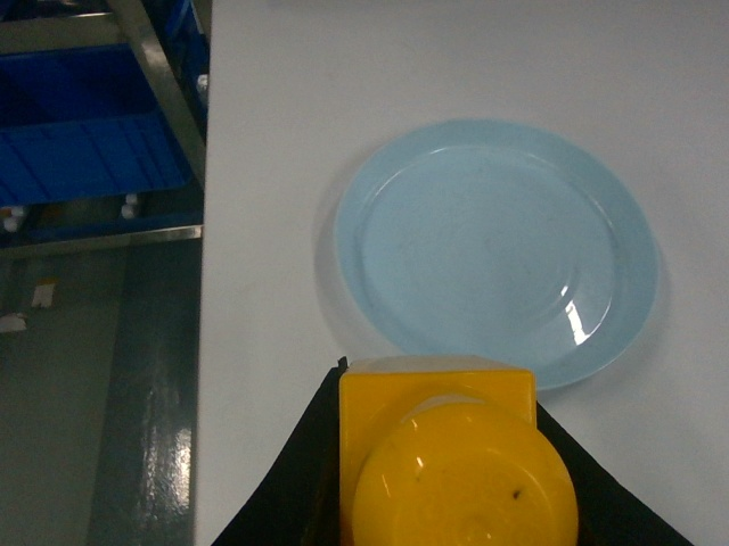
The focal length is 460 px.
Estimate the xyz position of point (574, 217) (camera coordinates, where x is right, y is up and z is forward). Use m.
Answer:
(0.127, 0.041, 0.287)

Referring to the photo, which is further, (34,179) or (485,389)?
(34,179)

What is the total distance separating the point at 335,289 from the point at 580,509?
0.21 m

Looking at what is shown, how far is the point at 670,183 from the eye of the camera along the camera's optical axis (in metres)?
0.31

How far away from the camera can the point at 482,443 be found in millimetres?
61

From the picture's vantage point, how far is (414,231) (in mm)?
283

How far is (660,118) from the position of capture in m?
0.34

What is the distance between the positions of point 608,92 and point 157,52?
513 mm

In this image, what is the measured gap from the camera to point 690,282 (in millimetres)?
267

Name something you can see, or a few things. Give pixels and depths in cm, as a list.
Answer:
- table (272, 170): 31.1 cm
- pale blue plate (501, 245): 27.9 cm
- yellow block (451, 455): 6.0 cm

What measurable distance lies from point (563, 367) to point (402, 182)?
5.88 inches

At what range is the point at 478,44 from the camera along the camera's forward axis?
0.38 metres

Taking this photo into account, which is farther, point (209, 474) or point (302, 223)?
point (302, 223)

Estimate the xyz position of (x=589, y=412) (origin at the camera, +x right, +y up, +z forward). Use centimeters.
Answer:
(11.0, -6.6, 23.1)

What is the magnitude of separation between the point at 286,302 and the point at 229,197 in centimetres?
8.9

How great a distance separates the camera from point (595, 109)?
342 mm

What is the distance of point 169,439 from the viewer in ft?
3.03

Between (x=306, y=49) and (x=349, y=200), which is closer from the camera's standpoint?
(x=349, y=200)
